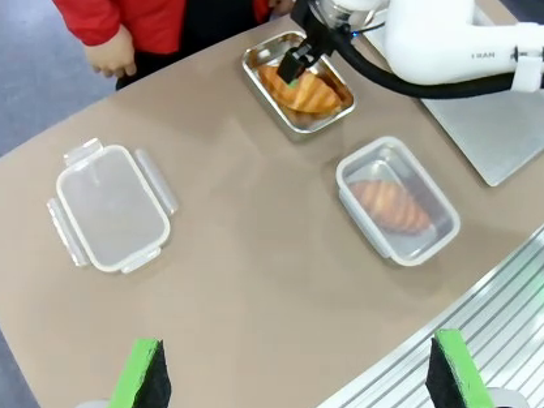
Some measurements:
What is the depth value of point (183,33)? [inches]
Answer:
32.9
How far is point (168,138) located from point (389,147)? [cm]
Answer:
35.2
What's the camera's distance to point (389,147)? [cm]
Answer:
72.7
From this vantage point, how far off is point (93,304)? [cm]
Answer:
64.5
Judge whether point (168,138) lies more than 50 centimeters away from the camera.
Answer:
yes
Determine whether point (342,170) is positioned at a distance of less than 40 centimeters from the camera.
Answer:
no
